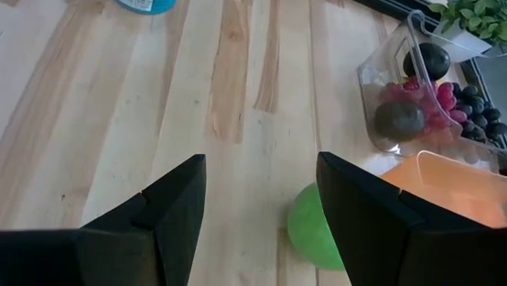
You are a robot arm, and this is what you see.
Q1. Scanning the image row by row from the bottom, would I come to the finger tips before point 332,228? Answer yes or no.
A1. No.

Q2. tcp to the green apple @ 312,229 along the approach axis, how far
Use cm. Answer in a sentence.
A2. Depth-wise, along the approach, the green apple @ 312,229 lies in front of the fingers by 10.5 cm.

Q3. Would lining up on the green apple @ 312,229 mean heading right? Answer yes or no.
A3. Yes.

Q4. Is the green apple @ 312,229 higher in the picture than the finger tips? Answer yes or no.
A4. No.

